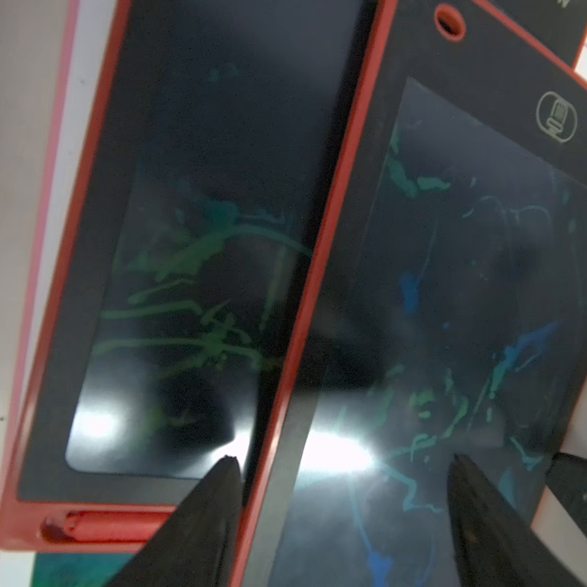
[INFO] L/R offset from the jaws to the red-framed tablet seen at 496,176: 5.6cm right
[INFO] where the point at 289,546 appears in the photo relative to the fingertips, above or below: below
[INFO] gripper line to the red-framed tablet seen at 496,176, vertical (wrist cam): 6.9cm up
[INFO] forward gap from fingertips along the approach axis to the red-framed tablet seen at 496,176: 5.8cm
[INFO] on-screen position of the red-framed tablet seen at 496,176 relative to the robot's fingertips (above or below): above
